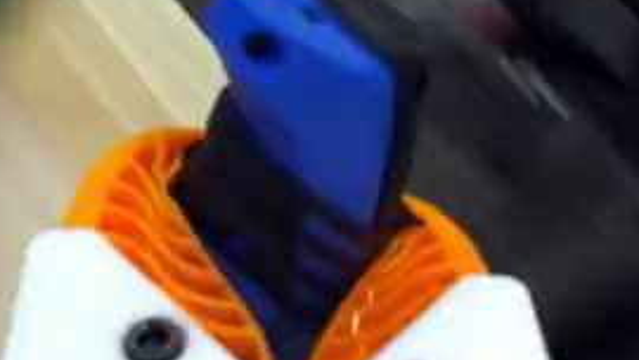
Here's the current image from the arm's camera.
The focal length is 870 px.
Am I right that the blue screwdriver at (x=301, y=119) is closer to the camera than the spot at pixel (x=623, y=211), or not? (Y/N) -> Y.
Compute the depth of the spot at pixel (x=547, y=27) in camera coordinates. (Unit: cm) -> 230 cm.
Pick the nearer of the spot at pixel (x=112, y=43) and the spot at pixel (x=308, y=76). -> The spot at pixel (x=308, y=76).
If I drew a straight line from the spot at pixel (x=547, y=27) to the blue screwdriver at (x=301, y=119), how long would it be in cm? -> 225 cm.
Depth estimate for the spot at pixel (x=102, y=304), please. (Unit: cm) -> 13 cm.
